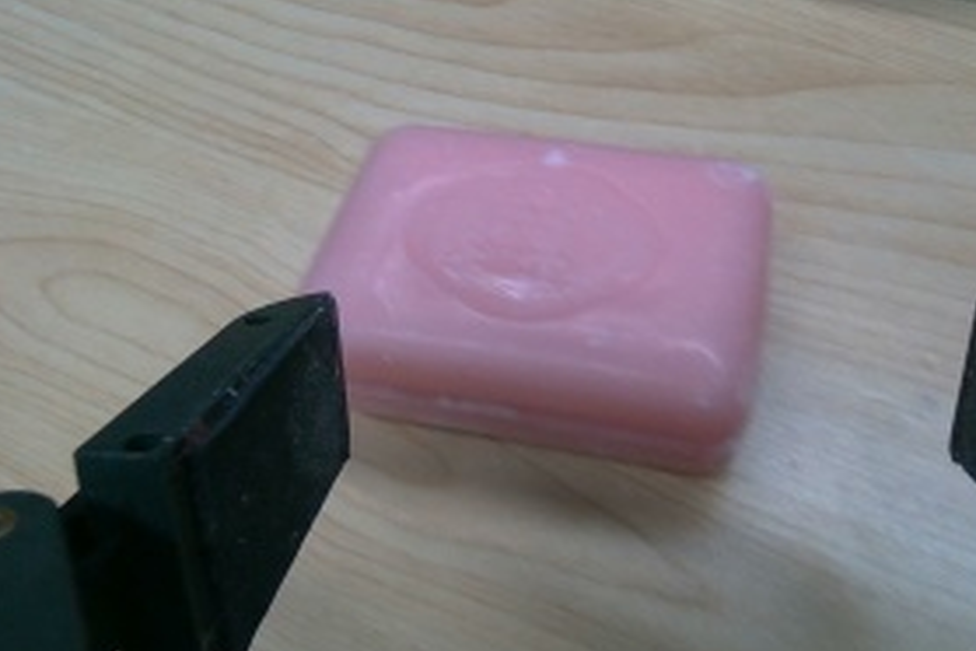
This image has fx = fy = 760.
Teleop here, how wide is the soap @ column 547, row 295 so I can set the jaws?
I'd put it at 5.7 cm.
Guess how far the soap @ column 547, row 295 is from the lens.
Around 13.0 cm.
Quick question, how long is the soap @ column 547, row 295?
Around 8.1 cm, longest side.
